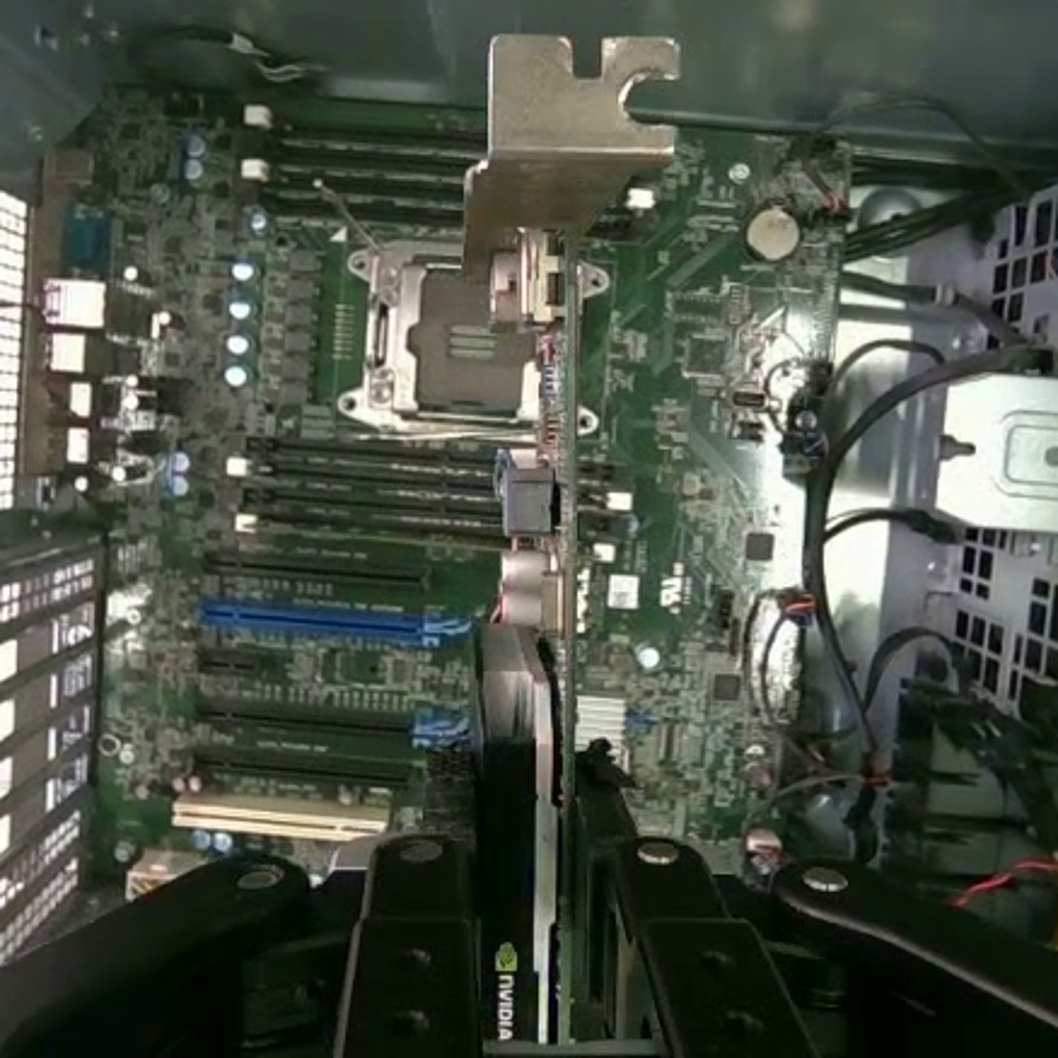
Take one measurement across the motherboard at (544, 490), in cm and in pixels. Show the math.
Actual span ≈ 29.0 cm
Endpoints: (77, 474), (801, 500)
Span in pixels = √((801 - 77)² + (500 - 474)²) = 724 px
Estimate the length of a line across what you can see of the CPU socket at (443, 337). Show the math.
Actual span ≈ 7.5 cm
Endpoints: (436, 437), (450, 246)
Span in pixels = √((450 - 436)² + (437 - 246)²) = 192 px
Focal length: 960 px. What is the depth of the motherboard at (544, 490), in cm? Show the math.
Distance from the camera = focal length × actual span / span in pixels = 960 × 29.0 / 724 = 38.5 cm
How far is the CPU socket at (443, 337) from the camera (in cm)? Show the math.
Distance from the camera = focal length × actual span / span in pixels = 960 × 7.5 / 192 = 37.5 cm
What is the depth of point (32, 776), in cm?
34.1
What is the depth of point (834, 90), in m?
0.326
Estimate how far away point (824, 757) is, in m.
0.383
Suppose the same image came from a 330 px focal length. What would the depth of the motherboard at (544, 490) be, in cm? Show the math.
Distance from the camera = focal length × actual span / span in pixels = 330 × 29.0 / 724 = 13.2 cm
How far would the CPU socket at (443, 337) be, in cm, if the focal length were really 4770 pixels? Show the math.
Distance from the camera = focal length × actual span / span in pixels = 4770 × 7.5 / 192 = 186.3 cm
